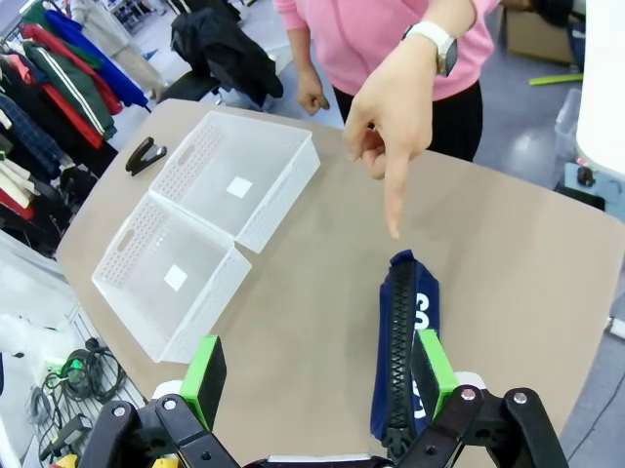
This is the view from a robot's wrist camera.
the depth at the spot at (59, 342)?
~80.9 centimetres
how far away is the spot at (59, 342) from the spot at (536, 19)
~250.0 centimetres
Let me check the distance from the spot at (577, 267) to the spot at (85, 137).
~204.5 centimetres
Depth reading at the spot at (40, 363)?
~73.2 centimetres
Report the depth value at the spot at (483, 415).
~8.7 centimetres
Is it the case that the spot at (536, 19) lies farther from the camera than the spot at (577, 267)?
Yes
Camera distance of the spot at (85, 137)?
~156.6 centimetres
